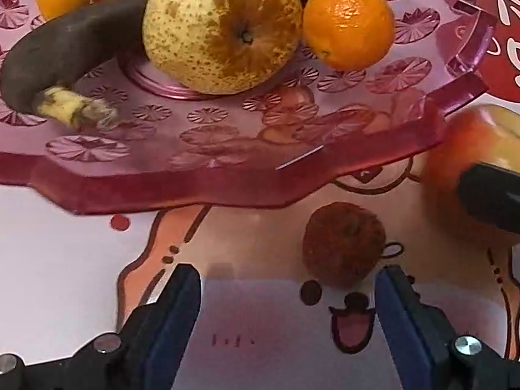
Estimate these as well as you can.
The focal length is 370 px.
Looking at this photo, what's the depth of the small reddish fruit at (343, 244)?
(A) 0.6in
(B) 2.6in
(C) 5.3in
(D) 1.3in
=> C
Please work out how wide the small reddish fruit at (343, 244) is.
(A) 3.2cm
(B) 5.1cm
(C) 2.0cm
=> A
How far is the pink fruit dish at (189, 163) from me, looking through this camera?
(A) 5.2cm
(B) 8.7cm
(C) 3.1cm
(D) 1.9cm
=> B
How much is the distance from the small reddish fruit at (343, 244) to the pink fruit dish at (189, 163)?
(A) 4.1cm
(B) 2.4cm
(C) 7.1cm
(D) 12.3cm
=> C
